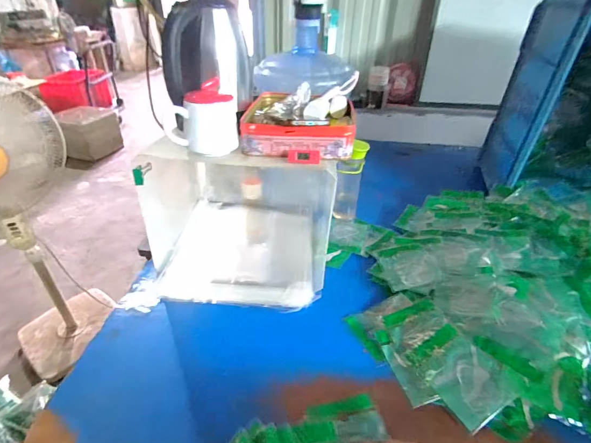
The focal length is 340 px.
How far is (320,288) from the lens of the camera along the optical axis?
0.70m

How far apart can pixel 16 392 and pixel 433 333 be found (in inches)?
59.68

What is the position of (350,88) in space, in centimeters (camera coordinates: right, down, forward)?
(12.4, -30.4, 77.8)

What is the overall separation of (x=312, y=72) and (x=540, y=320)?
67.0 centimetres

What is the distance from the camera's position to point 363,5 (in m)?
1.28

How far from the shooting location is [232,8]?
1.994 feet

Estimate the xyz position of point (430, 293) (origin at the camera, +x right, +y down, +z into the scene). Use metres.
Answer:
(0.262, 0.141, 0.670)

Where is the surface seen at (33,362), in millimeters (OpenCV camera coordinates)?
(-1070, 576, 1315)

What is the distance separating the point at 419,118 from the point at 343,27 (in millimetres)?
461

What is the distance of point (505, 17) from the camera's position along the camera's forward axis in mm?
1203

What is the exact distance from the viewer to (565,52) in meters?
0.77

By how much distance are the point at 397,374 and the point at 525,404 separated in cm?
17.9

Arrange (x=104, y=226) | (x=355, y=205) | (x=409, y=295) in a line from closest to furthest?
(x=409, y=295) → (x=355, y=205) → (x=104, y=226)

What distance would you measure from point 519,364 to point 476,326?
0.08m

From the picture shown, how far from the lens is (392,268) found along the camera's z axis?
0.75m

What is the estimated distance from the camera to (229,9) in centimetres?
60.3

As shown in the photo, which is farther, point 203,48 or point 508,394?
point 203,48

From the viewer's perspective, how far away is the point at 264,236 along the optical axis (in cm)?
99.6

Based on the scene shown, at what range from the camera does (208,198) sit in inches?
36.45

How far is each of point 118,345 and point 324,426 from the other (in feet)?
1.26

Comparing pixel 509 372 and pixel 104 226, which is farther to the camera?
pixel 104 226

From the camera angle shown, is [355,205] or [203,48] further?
[355,205]

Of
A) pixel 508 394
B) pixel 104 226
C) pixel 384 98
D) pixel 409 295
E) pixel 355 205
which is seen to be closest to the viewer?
pixel 508 394
